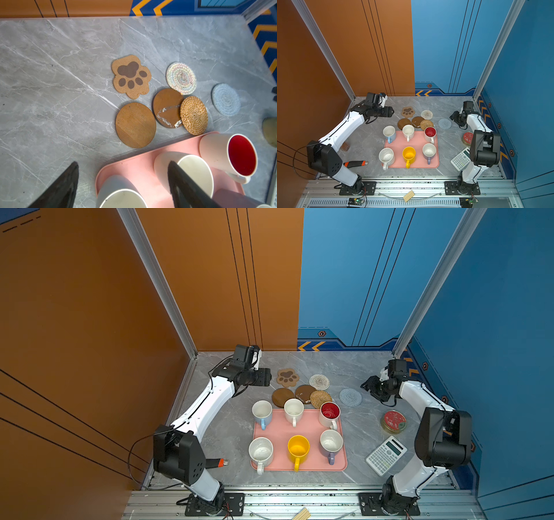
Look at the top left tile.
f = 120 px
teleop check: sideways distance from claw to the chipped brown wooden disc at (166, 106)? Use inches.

Right by 4.9 inches.

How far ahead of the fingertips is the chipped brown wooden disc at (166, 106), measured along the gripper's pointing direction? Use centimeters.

22.9 centimeters.

